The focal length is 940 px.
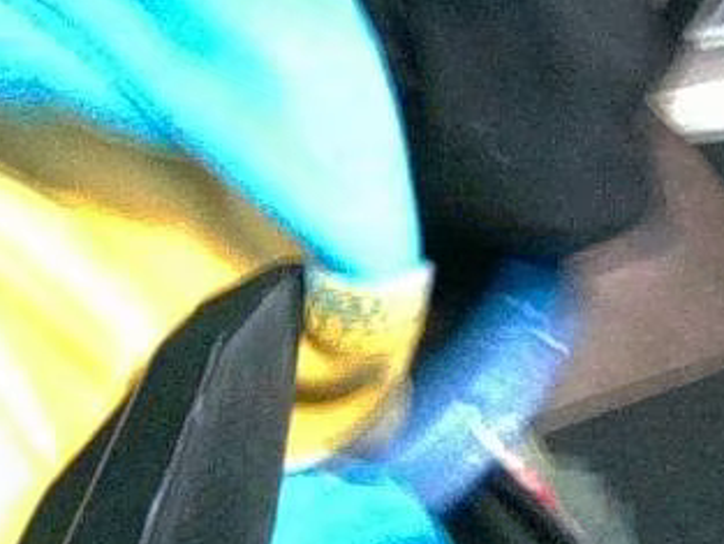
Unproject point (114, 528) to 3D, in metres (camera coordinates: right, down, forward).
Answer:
(-0.018, 0.019, 0.075)

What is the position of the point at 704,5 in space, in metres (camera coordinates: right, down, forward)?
(0.377, -0.293, 0.983)

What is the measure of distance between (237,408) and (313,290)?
6.5cm

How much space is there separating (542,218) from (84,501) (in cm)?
14.8

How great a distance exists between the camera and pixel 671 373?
0.904 m

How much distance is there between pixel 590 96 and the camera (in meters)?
0.223

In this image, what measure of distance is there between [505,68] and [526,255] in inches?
1.82

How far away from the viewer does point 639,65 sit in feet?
0.784

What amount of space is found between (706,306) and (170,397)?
96.0 centimetres

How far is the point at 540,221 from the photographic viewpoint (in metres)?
0.210

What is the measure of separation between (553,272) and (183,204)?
98mm

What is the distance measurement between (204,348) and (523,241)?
13.3 centimetres

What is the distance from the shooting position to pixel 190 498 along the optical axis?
8.1 centimetres

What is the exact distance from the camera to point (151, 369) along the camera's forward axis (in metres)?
0.090

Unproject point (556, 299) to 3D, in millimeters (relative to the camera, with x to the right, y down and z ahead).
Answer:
(45, 7, 218)

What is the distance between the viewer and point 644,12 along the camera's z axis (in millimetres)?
266

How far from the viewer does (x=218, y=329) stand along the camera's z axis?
0.095 meters

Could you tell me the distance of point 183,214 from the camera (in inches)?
6.38
